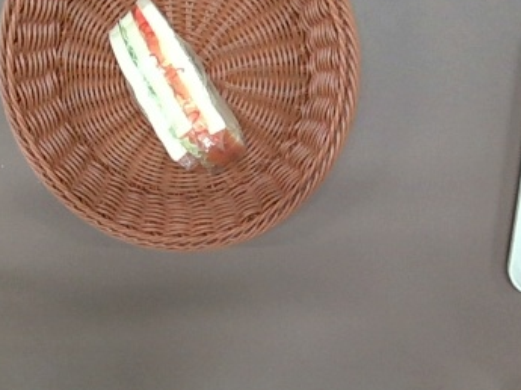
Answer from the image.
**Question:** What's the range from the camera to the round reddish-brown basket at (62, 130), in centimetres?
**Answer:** Approximately 52.4 centimetres.

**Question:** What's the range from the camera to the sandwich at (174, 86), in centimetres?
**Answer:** Approximately 43.3 centimetres.

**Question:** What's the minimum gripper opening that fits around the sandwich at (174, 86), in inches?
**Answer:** Approximately 2.1 inches.

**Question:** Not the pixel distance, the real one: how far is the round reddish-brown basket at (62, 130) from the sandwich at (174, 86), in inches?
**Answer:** Approximately 5.6 inches.

